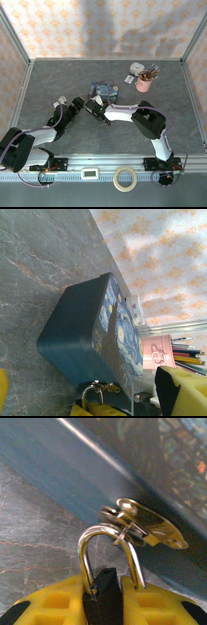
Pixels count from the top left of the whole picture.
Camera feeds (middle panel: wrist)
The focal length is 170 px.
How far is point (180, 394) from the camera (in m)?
0.069
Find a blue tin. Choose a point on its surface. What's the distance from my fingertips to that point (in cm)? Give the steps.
Where the fingertips would meet: at (82, 375), depth ≈ 9.4 cm
Blue tin: at (73, 334), depth ≈ 16.3 cm
Forward = object depth − fingertip depth = 16.3 − 9.4 = 6.9 cm
Right of the fingertips ≈ -0.7 cm
Down from the fingertips ≈ -1.4 cm
Total distance = √(forward² + right² + down²) = √(6.9² + (-0.7)² + (-1.4)²) = 7.1 cm
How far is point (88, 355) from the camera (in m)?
0.159
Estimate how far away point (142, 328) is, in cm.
71.9
